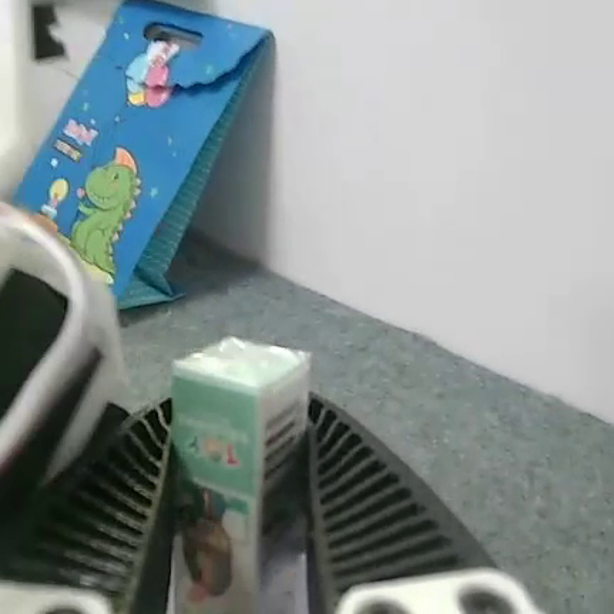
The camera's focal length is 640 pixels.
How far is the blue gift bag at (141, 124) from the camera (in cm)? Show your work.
Physical size ≈ 24.0 cm
Edge pixels: (88, 260), (186, 11)
Size in pixels = sqrt((186 - 88)^2 + (260 - 11)^2) = 268 px
Distance = focal length * physical size / size in pixels = 640 * 24.0 / 268 = 57.3 cm
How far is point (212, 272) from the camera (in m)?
0.612
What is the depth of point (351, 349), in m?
0.503
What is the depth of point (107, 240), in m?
0.568
